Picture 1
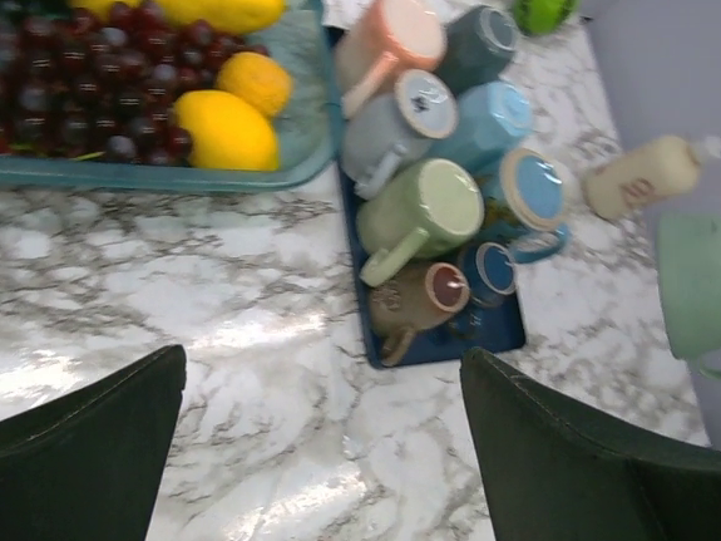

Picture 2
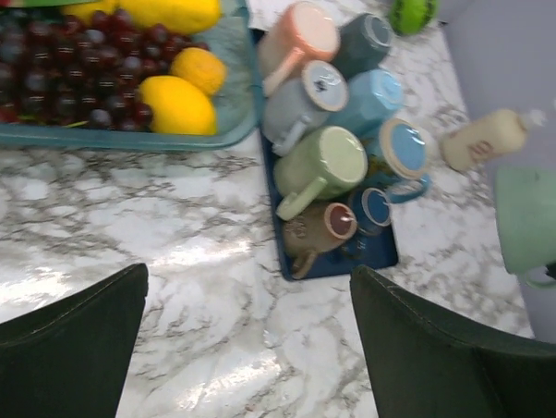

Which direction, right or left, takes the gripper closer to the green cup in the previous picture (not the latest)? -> Right
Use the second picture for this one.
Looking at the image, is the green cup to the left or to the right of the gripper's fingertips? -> Right
